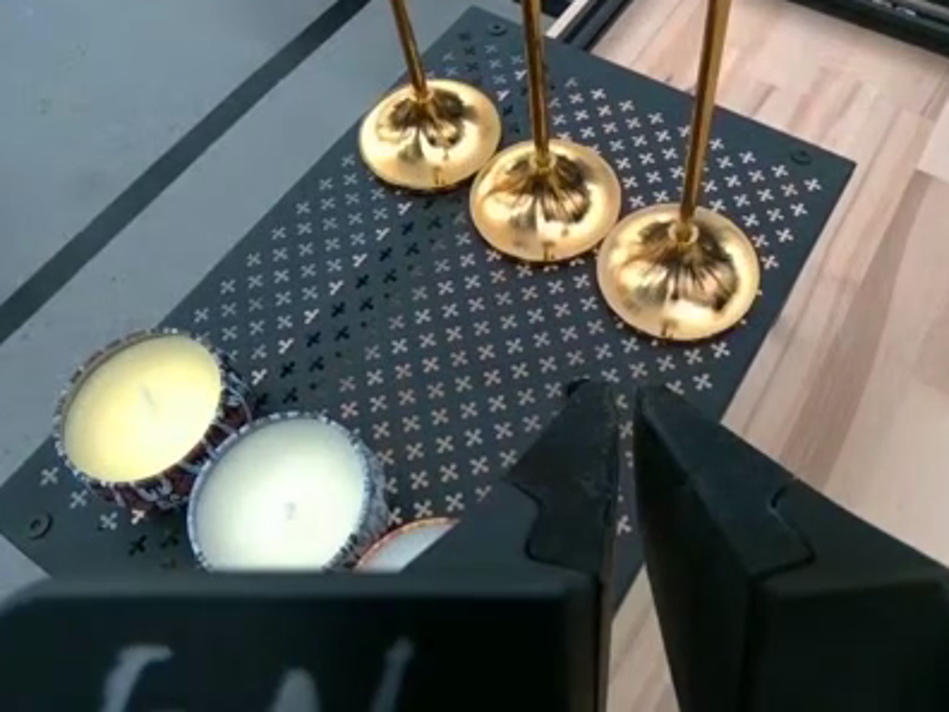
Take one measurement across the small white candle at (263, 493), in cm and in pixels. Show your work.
Real size ≈ 6.2 cm
Opposite edges: (195, 493), (379, 493)
Apparent size = 379 − 195 = 184 px
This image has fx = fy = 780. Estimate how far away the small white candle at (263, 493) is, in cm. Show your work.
Distance = focal length × real size ÷ apparent size = 780 × 6.2 ÷ 184 = 26.3 cm
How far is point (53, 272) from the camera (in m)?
1.492
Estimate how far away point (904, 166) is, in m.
0.532
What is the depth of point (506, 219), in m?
0.337
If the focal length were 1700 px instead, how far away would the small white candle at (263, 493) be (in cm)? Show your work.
Distance = focal length × real size ÷ apparent size = 1700 × 6.2 ÷ 184 = 57.3 cm
